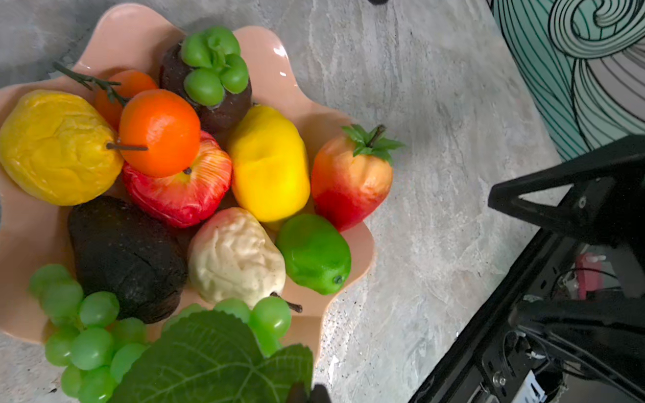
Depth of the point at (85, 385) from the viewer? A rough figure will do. about 16 centimeters
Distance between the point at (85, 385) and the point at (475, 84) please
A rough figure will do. about 52 centimeters
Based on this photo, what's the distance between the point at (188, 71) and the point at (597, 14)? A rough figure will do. about 59 centimeters
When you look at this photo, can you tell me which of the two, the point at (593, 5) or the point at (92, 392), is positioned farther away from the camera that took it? the point at (593, 5)
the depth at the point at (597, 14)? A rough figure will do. about 51 centimeters
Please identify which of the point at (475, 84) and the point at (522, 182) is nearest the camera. the point at (522, 182)
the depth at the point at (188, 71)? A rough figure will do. about 20 centimeters
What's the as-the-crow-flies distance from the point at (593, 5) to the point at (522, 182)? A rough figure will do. about 47 centimeters
